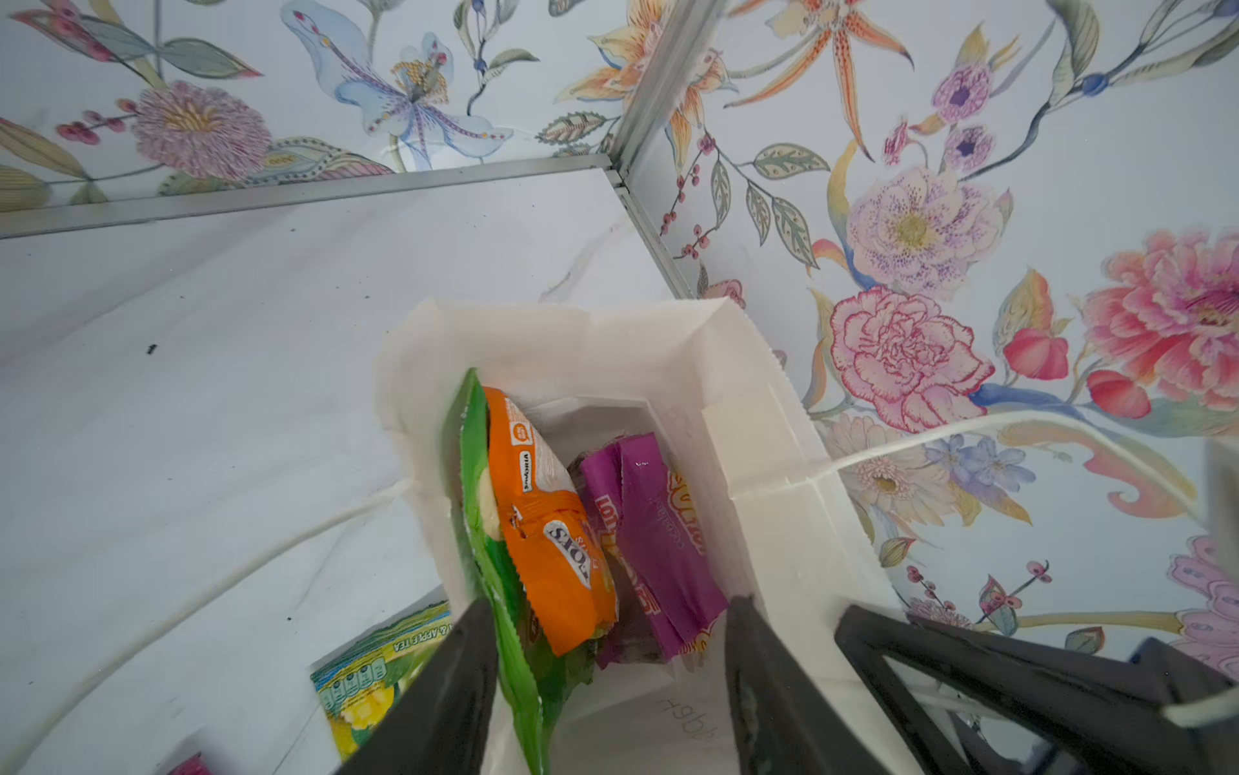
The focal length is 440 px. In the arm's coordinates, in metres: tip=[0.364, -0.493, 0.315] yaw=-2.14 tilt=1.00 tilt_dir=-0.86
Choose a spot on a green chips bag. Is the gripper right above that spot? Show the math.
Green chips bag: pixel (483, 537)
Spot straight below the gripper: (460, 619)
Gap right in the picture ≈ -0.015 m (measured in the arm's xy plane; from this camera angle, the point appears right of the landing spot)
Gap up in the picture ≈ 0.031 m
Picture right, in the arm's axes = (cos(yaw), sin(yaw)) = (cos(-2.14), sin(-2.14)) = (-0.539, -0.842)
Picture up, in the arm's axes = (-sin(yaw), cos(yaw)) = (0.842, -0.539)
Move = gap right × picture right + gap up × picture up = -0.015 × (-0.539, -0.842) + 0.031 × (0.842, -0.539) = (0.034, -0.004) m
Goal = tip + move = (0.364, -0.493) + (0.034, -0.004) = (0.398, -0.497) m
Distance to move = √(0.034² + (-0.004)²) = 0.034 m
Lined up (within 0.02 m)? 0.034 ≥ 0.02, so no
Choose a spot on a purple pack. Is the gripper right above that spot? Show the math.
Purple pack: pixel (657, 537)
Spot straight below the gripper: (460, 619)
Gap right in the picture ≈ 0.103 m
Gap up in the picture ≈ 0.045 m
Picture right, in the arm's axes = (cos(yaw), sin(yaw)) = (cos(-2.14), sin(-2.14)) = (-0.539, -0.842)
Picture up, in the arm's axes = (-sin(yaw), cos(yaw)) = (0.842, -0.539)
Move = gap right × picture right + gap up × picture up = 0.103 × (-0.539, -0.842) + 0.045 × (0.842, -0.539) = (-0.018, -0.111) m
Goal = tip + move = (0.364, -0.493) + (-0.018, -0.111) = (0.346, -0.604) m
Distance to move = √((-0.018)² + (-0.111)²) = 0.112 m
Lined up (within 0.02 m)? 0.112 ≥ 0.02, so no
